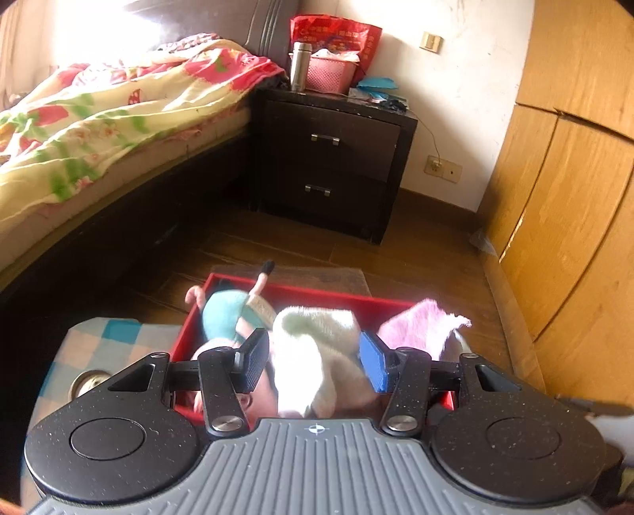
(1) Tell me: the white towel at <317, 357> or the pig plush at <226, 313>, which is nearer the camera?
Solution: It looks like the white towel is nearer.
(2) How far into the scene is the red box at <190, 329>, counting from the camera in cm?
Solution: About 28.3 centimetres from the camera.
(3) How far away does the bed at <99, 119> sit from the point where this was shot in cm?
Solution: Estimated at 40.3 centimetres.
